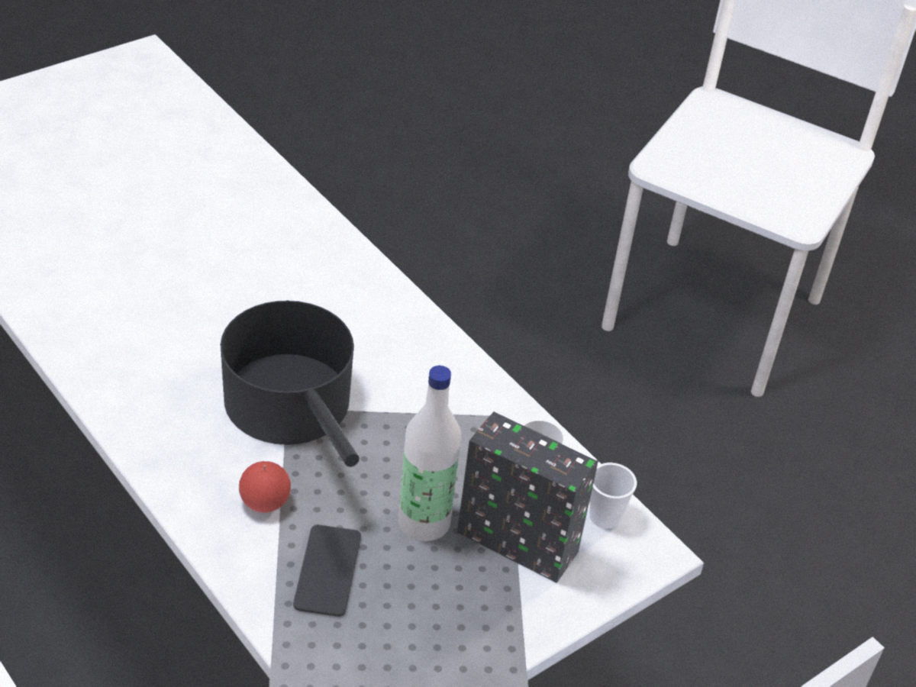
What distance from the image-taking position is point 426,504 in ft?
6.986

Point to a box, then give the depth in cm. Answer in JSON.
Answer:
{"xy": [525, 495], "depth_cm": 207.3}

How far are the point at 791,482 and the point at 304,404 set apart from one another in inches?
55.89

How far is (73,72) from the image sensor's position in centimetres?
294.8

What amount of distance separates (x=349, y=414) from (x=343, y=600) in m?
0.358

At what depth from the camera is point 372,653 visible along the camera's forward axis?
6.688 feet

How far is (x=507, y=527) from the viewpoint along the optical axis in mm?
2133

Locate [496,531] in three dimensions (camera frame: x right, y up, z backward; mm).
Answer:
(54, -265, -2151)

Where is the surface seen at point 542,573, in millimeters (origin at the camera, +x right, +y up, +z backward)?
(119, -324, -2153)

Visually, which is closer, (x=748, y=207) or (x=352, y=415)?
(x=352, y=415)

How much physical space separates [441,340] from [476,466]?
43.9 cm

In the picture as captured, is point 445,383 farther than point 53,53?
No

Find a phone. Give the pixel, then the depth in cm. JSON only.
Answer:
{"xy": [327, 570], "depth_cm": 212.2}

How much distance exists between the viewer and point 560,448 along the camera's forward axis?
2070 mm

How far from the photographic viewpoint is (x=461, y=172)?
13.051 ft

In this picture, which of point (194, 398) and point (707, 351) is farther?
point (707, 351)

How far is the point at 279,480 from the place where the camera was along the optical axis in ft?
7.097

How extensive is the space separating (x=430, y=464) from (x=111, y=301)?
713mm

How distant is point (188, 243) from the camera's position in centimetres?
261.1
